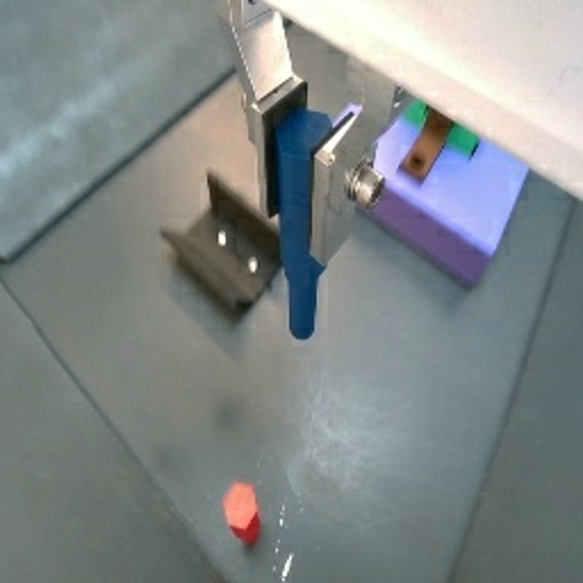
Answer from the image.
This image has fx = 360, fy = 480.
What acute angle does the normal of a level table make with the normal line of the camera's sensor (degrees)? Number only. 34
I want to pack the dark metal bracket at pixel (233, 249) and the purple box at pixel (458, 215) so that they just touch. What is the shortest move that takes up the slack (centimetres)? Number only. 12.6
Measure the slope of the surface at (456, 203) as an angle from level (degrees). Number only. 1
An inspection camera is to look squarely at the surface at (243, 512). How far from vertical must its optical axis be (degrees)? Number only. 5
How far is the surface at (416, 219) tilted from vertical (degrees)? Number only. 1
